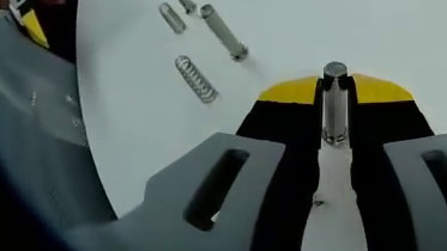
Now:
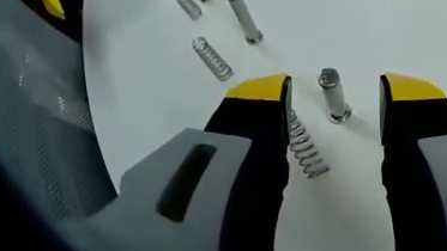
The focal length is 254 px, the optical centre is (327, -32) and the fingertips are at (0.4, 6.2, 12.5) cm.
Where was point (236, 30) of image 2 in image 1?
[220, 46]
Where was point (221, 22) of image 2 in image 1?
[204, 37]
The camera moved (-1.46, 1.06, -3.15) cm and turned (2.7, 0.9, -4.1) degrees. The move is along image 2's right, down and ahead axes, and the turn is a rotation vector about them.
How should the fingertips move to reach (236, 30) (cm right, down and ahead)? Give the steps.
Match in image 1: (220, 46)
Lens distortion: too large to triangulate
Depth by eye ~ 23.8 cm
Right of the camera ~ -9.1 cm
Down from the camera ~ 6.3 cm
Offset = (right, down, depth) - fingertips = (-9.1, 6.3, 23.8) - (0.4, 6.2, 12.5) = (-9.5, 0.1, 11.3) cm
Between the fingers? no
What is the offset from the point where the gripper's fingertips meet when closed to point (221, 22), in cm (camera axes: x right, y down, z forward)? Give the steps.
Match in image 1: (204, 37)
Lens distortion: too large to triangulate
Depth by eye ~ 25.0 cm
Right of the camera ~ -11.3 cm
Down from the camera ~ 5.8 cm
Offset = (right, down, depth) - fingertips = (-11.3, 5.8, 25.0) - (0.4, 6.2, 12.5) = (-11.7, -0.4, 12.5) cm
Between the fingers? no
